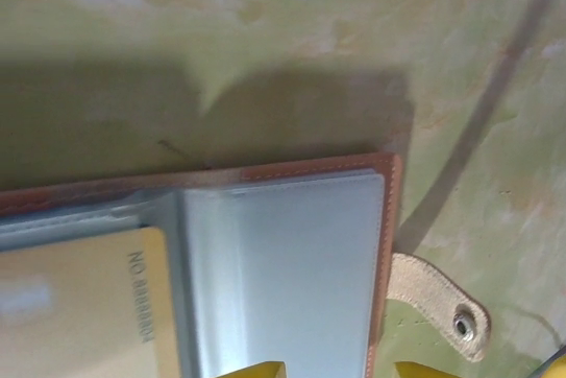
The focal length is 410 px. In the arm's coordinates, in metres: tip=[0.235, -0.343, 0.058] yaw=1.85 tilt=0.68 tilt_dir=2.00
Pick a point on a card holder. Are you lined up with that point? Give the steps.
Card holder: at (281, 259)
Where the gripper would land if it went straight down: (267, 293)
Error right in the picture ≈ 0.005 m
Error up in the picture ≈ 0.009 m
Picture right, in the arm's axes = (cos(yaw), sin(yaw)) = (cos(1.85), sin(1.85)) = (-0.276, 0.961)
Picture up, in the arm's axes = (-sin(yaw), cos(yaw)) = (-0.961, -0.276)
Move = error right × picture right + error up × picture up = 0.005 × (-0.276, 0.961) + 0.009 × (-0.961, -0.276) = (-0.010, 0.002) m
Target = tip + move = (0.235, -0.343) + (-0.010, 0.002) = (0.225, -0.341) m
Length of the move = √((-0.010)² + 0.002²) = 0.010 m
Lined up (within 0.02 m)? 0.010 < 0.02, so yes
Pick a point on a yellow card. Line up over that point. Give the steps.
Yellow card: at (83, 313)
Where the gripper would land if it went straight down: (267, 293)
Error right in the picture ≈ -0.045 m
Error up in the picture ≈ 0.013 m (as if seen from straight overhead; perspective puts the point's pixel below the landing spot)
Picture right, in the arm's axes = (cos(yaw), sin(yaw)) = (cos(1.85), sin(1.85)) = (-0.276, 0.961)
Picture up, in the arm's axes = (-sin(yaw), cos(yaw)) = (-0.961, -0.276)
Move = error right × picture right + error up × picture up = -0.045 × (-0.276, 0.961) + 0.013 × (-0.961, -0.276) = (0.000, -0.047) m
Target = tip + move = (0.235, -0.343) + (0.000, -0.047) = (0.235, -0.390) m
Length of the move = √(0.000² + (-0.047)²) = 0.047 m
Lined up before moving (within 0.02 m)? 0.047 ≥ 0.02, so no
